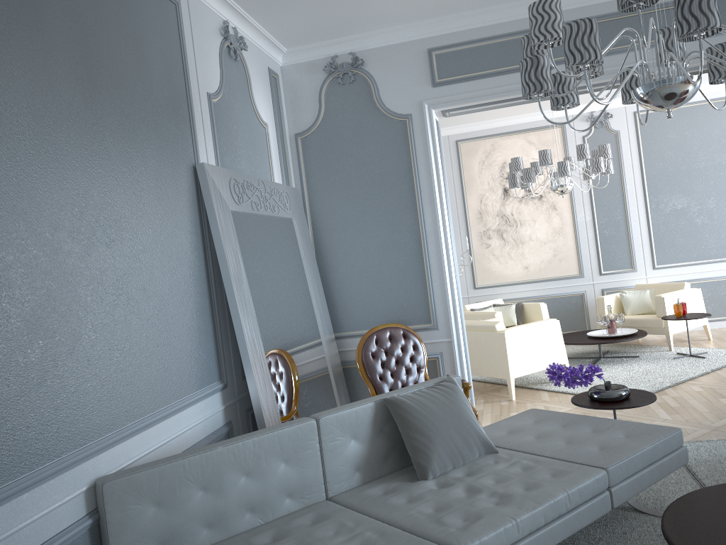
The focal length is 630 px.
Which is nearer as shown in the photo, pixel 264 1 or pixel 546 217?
pixel 264 1

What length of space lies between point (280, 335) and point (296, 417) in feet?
1.43

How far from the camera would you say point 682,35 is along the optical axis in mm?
1849

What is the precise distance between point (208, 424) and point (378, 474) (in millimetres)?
776

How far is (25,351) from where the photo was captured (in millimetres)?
1767

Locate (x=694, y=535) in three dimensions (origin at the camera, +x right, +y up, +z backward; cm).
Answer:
(107, -88, -203)

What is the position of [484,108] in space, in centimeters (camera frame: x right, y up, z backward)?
(83, 104, -430)

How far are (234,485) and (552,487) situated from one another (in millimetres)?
1118

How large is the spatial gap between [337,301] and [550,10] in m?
2.59

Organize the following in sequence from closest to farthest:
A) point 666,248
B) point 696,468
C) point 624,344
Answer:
1. point 696,468
2. point 624,344
3. point 666,248

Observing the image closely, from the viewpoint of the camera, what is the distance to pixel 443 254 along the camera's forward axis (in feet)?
13.6

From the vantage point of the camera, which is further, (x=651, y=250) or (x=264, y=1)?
(x=651, y=250)

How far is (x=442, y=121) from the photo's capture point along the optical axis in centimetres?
729

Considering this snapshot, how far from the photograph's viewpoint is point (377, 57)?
4.22 metres

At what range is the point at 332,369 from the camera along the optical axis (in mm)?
4041

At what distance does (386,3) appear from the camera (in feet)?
12.2

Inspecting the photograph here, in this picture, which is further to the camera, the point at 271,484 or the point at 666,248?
the point at 666,248

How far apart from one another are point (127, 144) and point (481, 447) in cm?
187

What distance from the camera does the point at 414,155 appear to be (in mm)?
4170

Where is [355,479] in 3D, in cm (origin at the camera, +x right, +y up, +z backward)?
(-3, -87, -250)

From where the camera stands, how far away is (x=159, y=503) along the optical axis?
2033 mm

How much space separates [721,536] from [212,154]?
2601 millimetres

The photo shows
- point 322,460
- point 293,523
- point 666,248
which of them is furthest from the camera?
point 666,248
